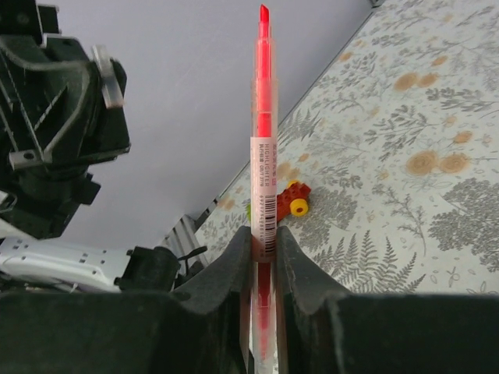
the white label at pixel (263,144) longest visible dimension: 4.6 cm.
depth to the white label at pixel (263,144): 12.2 cm.
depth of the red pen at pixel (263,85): 11.9 cm.
